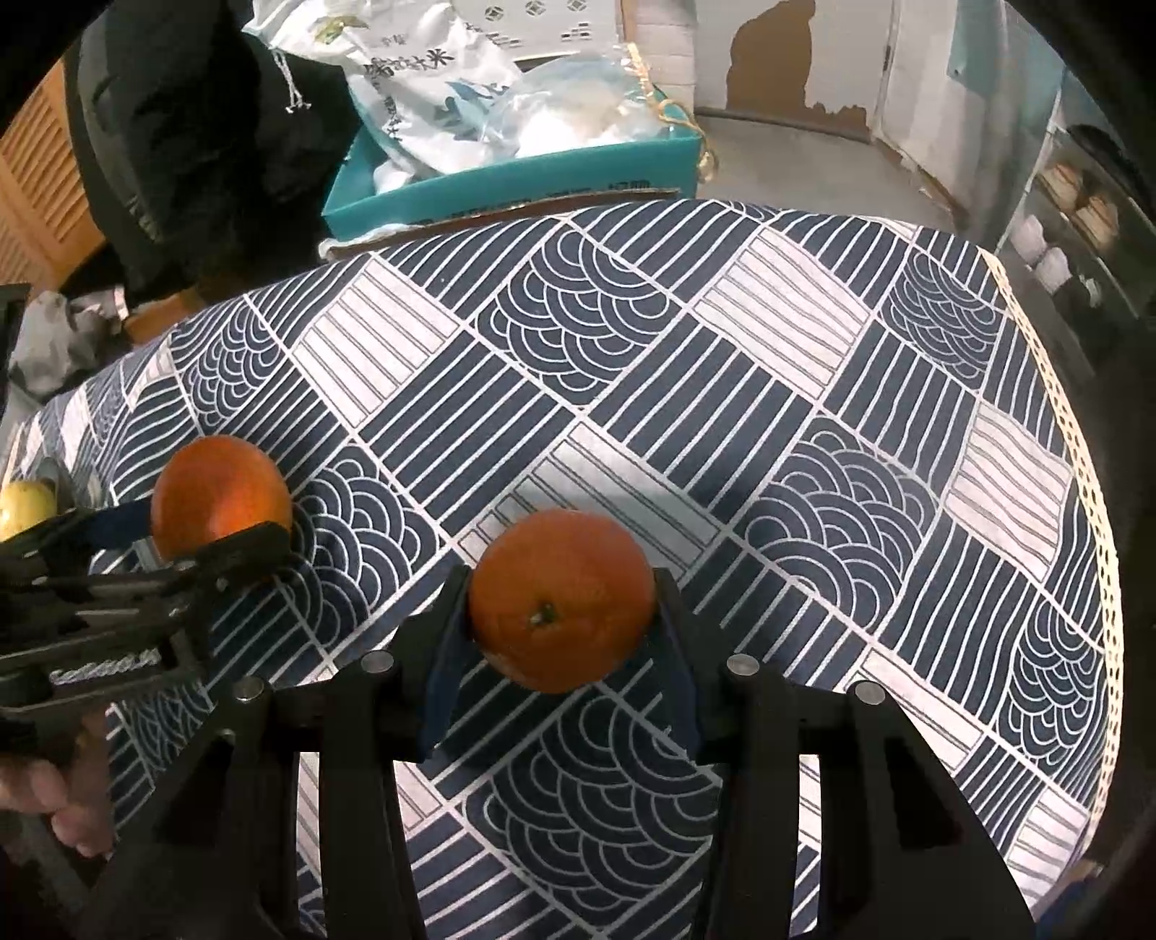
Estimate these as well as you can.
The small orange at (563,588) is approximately 45 mm in width.
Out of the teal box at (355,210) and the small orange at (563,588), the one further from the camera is the teal box.
